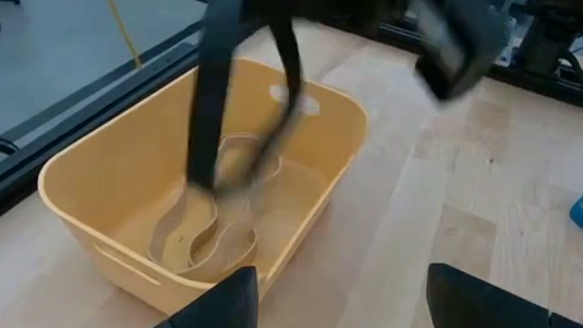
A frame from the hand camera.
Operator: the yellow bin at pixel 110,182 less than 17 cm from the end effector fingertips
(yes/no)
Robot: no
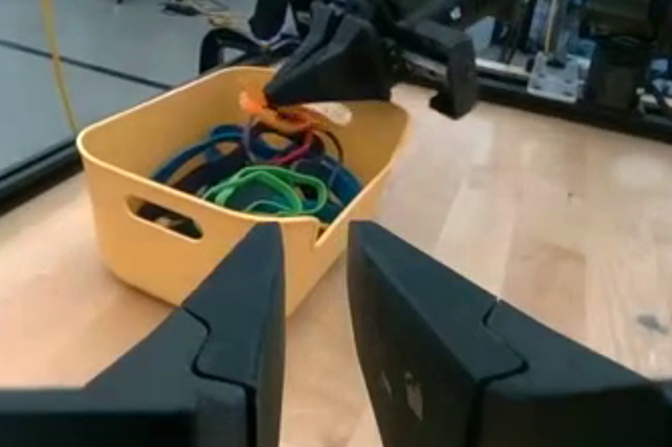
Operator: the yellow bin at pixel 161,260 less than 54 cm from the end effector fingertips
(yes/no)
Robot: yes
